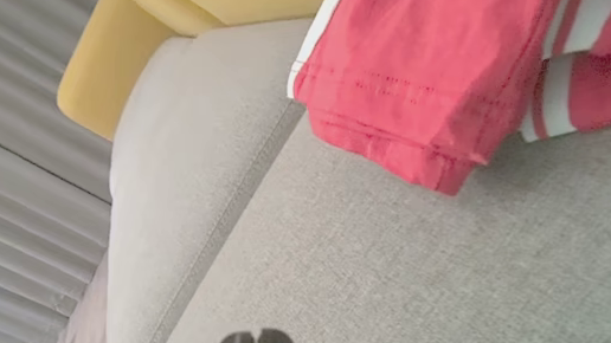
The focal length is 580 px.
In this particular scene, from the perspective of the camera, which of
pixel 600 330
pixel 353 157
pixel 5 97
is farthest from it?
pixel 5 97

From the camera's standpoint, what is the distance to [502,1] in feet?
0.616

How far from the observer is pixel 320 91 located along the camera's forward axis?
0.267 m

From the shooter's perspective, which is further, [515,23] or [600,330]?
[515,23]

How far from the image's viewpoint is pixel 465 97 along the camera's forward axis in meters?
0.190

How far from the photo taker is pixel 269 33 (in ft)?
2.791

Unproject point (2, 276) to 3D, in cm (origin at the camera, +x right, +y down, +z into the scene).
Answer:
(-202.3, 67.3, 369.3)

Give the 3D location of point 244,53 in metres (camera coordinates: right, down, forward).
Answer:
(-0.089, -0.164, 0.886)

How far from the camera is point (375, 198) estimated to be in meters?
0.278

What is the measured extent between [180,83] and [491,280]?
1169 mm

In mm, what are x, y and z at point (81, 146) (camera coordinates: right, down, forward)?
(-1438, -169, 3755)

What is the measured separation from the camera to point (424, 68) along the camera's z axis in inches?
8.39

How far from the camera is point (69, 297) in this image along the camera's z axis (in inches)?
152.90

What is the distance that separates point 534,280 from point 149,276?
0.615 meters

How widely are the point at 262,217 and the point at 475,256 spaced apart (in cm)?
21.5

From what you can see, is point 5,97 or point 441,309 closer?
point 441,309

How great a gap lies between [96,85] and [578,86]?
2.911m

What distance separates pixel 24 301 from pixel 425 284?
4.150m

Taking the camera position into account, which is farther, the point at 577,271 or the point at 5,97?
the point at 5,97

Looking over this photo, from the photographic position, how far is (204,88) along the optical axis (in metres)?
0.998

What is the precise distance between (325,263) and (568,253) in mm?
127

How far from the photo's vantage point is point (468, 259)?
8.19 inches

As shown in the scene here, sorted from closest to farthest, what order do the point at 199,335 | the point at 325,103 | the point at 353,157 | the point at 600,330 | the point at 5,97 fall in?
the point at 600,330 → the point at 325,103 → the point at 353,157 → the point at 199,335 → the point at 5,97
